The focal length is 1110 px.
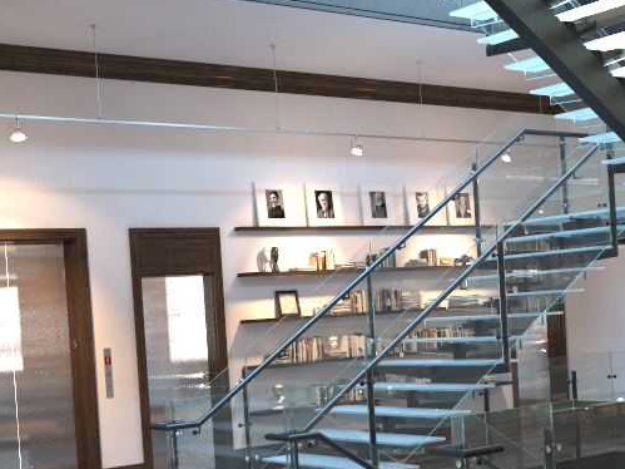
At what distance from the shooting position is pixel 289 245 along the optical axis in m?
12.6

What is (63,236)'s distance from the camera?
35.4 ft

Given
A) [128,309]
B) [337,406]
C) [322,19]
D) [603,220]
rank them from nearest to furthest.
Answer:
[337,406]
[603,220]
[322,19]
[128,309]

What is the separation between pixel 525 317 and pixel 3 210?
492cm

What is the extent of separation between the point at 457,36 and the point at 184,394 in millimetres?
4626

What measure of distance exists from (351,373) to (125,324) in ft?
12.8

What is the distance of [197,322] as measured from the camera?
1192 cm

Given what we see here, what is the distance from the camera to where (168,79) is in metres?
11.7

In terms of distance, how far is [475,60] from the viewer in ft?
41.9

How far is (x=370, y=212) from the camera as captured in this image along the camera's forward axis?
13.3 m

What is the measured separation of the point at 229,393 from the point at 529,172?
4.35 meters

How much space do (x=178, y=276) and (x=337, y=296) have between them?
2.67 meters

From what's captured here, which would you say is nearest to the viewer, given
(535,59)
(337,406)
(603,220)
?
(337,406)

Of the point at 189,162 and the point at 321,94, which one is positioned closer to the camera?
the point at 189,162

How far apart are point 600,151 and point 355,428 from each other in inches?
135

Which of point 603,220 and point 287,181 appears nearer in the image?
point 603,220

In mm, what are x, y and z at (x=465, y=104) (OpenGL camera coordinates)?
(1926, 1623, -14533)

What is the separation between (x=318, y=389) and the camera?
31.6 ft

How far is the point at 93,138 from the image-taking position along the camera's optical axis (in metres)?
11.1

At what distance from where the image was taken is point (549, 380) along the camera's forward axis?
11647mm

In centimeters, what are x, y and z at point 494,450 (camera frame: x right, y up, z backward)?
(102, -121, -624)

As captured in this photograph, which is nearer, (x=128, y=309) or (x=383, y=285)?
(x=383, y=285)

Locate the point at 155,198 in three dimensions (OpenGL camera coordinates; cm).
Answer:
(-162, 37, -1152)
